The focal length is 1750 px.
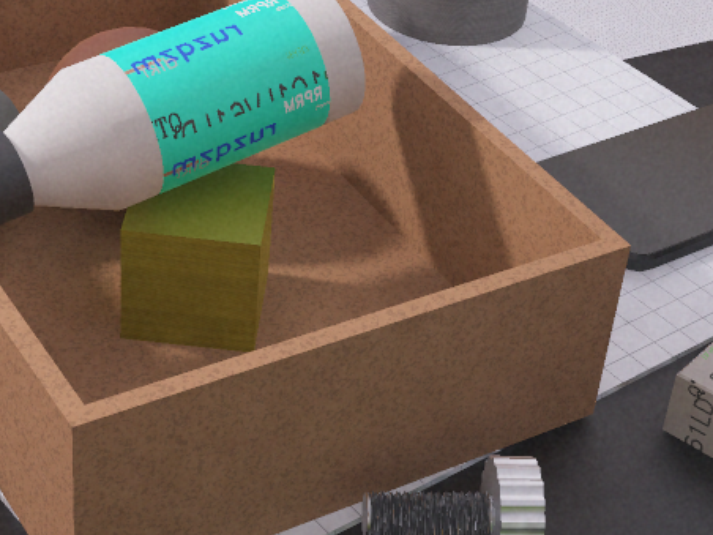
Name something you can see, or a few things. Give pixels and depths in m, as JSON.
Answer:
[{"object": "bottle", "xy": [172, 106], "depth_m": 0.587}, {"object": "bolt", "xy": [474, 516], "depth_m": 0.550}, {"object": "cube", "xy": [199, 261], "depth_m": 0.608}]

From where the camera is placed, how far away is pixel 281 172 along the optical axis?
0.724 m

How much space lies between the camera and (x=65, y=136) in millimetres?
579

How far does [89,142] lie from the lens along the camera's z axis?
0.579 meters

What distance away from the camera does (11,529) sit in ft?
1.839

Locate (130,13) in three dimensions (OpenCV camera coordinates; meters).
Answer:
(-0.101, -0.113, 0.786)

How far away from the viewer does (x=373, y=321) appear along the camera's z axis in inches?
21.10

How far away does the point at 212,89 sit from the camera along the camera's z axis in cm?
59.3

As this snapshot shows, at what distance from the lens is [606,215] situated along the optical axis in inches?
27.96

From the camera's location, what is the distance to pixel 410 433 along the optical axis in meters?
0.573

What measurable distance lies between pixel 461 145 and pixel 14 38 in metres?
0.228

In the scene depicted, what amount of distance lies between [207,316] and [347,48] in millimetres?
107

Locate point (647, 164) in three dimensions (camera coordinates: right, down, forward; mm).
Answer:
(124, -44, 743)
